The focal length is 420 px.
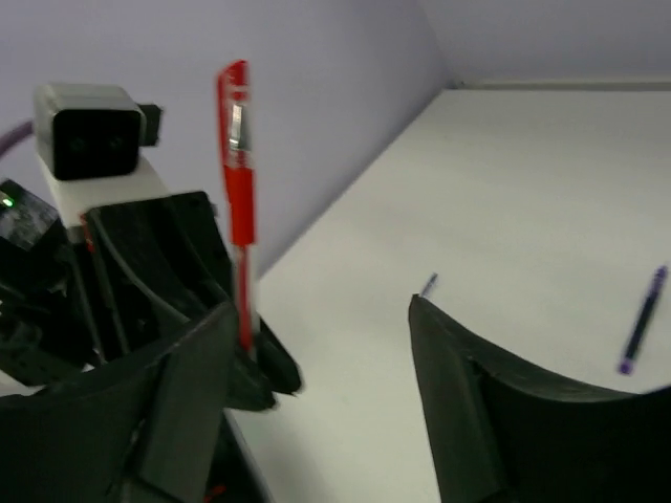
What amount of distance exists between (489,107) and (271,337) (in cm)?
66.7

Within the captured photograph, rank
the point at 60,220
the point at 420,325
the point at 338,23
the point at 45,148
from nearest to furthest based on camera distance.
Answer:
the point at 420,325 → the point at 45,148 → the point at 60,220 → the point at 338,23

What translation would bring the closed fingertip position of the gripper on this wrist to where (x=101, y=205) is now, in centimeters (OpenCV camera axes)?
(-11.3, -4.3, 5.6)

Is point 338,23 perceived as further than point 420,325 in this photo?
Yes

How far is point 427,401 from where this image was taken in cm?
12.3

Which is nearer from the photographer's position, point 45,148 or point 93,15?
point 45,148

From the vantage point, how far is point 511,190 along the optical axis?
1.821 feet

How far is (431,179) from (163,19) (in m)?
0.457

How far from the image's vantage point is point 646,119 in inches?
19.88

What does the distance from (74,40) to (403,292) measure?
53.9 centimetres

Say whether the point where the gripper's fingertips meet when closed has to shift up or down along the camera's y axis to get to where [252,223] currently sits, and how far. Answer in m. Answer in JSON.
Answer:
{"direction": "up", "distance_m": 0.031}

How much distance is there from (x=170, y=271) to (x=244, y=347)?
0.054 m

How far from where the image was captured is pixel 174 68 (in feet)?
1.976

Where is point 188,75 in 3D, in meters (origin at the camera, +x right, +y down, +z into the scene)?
(-0.223, -0.267, 0.614)

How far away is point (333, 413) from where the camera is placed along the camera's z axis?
1.594 feet

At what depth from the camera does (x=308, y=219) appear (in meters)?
0.799

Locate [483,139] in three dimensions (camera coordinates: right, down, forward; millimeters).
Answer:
(233, -183, 658)

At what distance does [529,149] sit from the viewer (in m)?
0.586

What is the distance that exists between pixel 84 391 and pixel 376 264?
0.548 m

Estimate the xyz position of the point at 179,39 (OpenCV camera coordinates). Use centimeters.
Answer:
(-22.8, -31.1, 59.3)

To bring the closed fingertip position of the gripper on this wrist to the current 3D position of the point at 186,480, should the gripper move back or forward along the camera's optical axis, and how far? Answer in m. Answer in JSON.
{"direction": "back", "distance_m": 0.050}

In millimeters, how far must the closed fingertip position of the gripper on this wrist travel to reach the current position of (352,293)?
452

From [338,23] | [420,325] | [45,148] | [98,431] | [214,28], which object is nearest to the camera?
[98,431]

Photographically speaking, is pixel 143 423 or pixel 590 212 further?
pixel 590 212

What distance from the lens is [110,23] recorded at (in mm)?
546

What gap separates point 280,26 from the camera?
2.157 ft

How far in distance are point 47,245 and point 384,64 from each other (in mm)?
688
